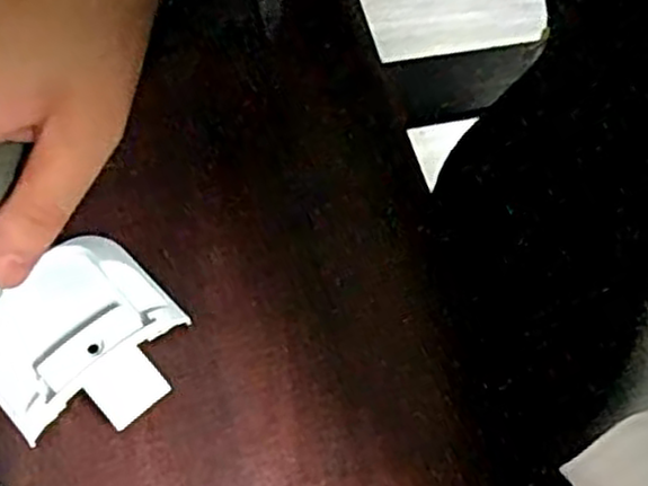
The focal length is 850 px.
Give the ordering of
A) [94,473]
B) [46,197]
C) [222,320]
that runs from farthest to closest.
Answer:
[222,320] > [94,473] > [46,197]

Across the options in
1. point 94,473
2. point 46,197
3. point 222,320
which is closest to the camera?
point 46,197

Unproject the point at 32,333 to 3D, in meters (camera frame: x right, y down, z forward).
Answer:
(-0.111, 0.034, 0.317)

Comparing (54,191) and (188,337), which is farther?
(188,337)

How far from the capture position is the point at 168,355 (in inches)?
12.81

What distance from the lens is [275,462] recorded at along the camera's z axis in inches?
12.34

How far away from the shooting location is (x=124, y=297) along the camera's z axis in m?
0.327

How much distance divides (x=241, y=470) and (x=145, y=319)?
6.7 cm

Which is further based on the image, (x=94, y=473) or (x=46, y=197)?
(x=94, y=473)

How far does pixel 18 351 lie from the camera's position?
31.5 centimetres

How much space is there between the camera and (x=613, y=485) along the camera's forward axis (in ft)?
0.685

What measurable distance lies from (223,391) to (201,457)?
0.087 feet

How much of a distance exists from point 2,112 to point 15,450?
132 millimetres

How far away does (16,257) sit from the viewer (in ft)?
0.846

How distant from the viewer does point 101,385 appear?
11.86 inches

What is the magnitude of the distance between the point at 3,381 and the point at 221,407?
82 mm

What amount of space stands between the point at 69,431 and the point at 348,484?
0.345 feet

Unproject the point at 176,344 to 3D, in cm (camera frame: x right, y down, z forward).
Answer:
(-5.8, 4.0, 32.9)

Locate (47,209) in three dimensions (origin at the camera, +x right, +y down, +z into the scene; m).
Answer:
(-0.086, -0.010, 0.257)

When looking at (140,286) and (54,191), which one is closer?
(54,191)

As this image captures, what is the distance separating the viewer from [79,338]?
0.313 m

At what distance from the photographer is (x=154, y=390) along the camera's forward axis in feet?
1.000

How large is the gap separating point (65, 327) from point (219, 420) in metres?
0.069
